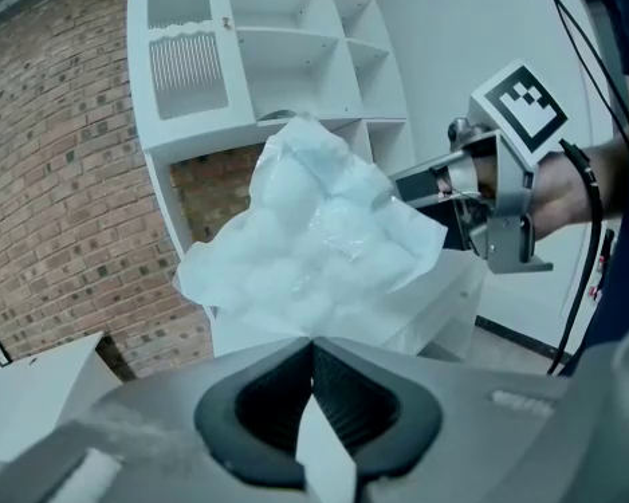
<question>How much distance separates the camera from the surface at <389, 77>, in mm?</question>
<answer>693 mm</answer>
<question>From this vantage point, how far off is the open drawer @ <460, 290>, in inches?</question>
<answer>21.3 in</answer>
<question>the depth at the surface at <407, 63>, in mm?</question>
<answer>713 mm</answer>
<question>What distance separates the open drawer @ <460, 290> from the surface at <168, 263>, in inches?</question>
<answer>41.1 in</answer>
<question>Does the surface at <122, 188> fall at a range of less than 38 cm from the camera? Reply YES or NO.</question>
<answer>NO</answer>
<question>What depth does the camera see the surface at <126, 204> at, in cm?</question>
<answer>57.5 cm</answer>
